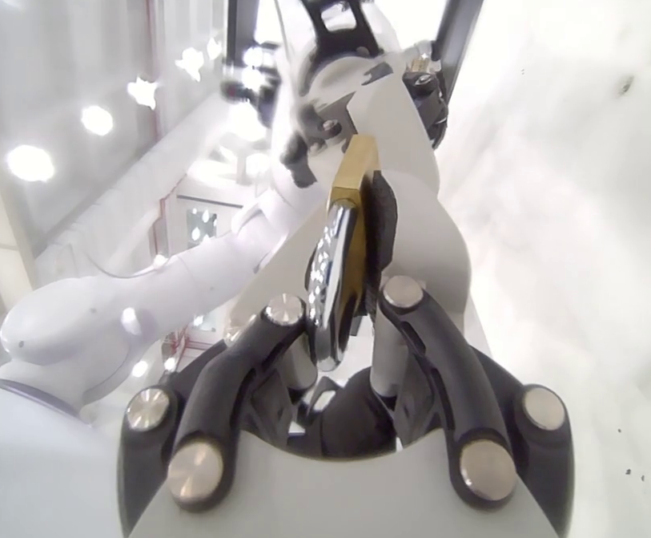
Could you work out the distance between the chrome shackle at [328, 283] and the spot at pixel [629, 264]? Answer in a sentence. -> The straight-line distance between the chrome shackle at [328, 283] and the spot at pixel [629, 264] is 17.0 cm.
Could you work out the distance between the spot at pixel [157, 225] and the spot at pixel [528, 463]? Answer in a sentence. -> The straight-line distance between the spot at pixel [157, 225] and the spot at pixel [528, 463] is 576.9 cm.
Could you work out the distance between the spot at pixel [644, 47] and the spot at pixel [353, 82]? Answer in a sentence. -> The straight-line distance between the spot at pixel [644, 47] and the spot at pixel [353, 82] is 15.2 cm.
Could you work out the distance between the spot at pixel [477, 160] and the spot at pixel [53, 376]? Answer in a sentence. -> The straight-line distance between the spot at pixel [477, 160] and the spot at pixel [53, 376] is 47.7 cm.
Which of the chrome shackle at [328, 283] and the spot at pixel [477, 160] is the camera farther from? Answer in a sentence. -> In terms of distance to the camera, between the chrome shackle at [328, 283] and the spot at pixel [477, 160] the larger belongs to the spot at pixel [477, 160].
